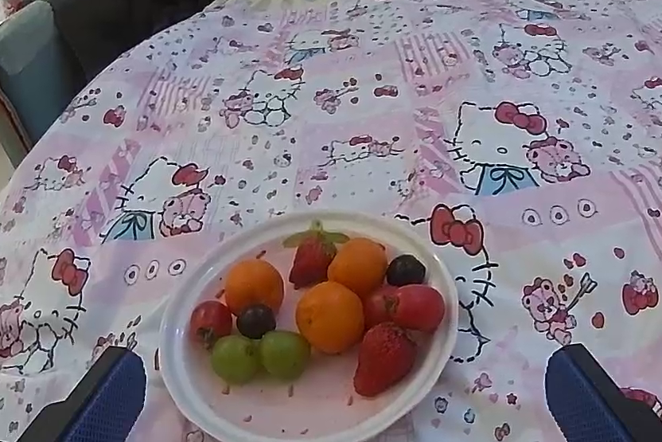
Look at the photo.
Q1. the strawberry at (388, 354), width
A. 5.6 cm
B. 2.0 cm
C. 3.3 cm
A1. C. 3.3 cm

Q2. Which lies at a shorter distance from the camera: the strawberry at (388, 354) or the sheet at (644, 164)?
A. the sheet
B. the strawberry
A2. B. the strawberry

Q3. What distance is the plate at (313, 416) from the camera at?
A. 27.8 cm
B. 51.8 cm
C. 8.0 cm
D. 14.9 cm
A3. A. 27.8 cm

